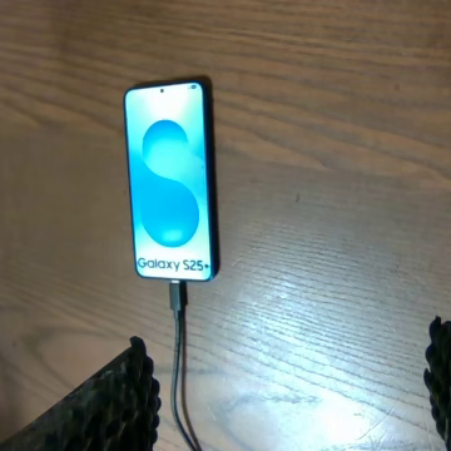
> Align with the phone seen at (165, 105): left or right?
Left.
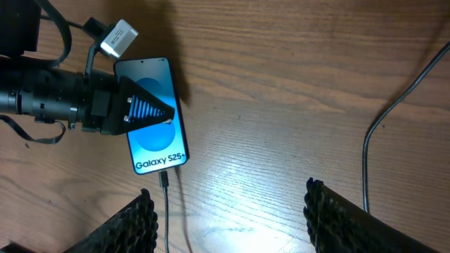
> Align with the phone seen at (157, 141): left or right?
Left.
